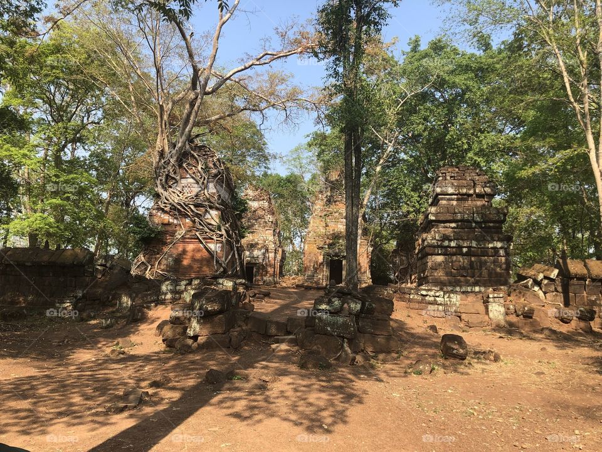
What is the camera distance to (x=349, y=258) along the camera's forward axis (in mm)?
13727

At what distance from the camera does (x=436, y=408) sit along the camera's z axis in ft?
15.6

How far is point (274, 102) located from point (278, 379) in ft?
41.8

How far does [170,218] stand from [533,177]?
15.8 metres

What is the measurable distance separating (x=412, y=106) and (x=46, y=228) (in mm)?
19249

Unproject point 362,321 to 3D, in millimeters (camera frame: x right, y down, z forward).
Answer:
(1318, 2026, 7523)

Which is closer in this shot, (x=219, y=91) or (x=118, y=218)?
(x=219, y=91)

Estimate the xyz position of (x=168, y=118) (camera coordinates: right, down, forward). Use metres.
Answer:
(-5.49, -4.42, 14.59)

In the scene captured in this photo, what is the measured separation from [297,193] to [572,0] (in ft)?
76.4

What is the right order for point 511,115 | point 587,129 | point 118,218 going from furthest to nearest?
point 118,218, point 511,115, point 587,129

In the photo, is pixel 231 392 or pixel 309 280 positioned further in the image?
pixel 309 280

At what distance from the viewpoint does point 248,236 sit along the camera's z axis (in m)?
23.9

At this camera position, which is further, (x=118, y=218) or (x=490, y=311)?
(x=118, y=218)

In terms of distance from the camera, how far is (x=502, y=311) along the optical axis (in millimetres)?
9594

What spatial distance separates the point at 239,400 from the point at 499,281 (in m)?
8.81

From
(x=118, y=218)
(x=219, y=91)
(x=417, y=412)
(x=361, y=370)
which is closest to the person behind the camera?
(x=417, y=412)

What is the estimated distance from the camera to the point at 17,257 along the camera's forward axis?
10.8 m

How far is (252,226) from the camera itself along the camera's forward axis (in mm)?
23906

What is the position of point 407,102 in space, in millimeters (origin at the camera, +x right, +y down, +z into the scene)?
(6181, -7124, 20391)

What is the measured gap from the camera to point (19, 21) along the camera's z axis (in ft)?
28.8

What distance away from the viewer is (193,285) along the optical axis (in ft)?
34.3

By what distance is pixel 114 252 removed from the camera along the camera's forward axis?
3284cm

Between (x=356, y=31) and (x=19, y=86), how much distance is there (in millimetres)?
11673
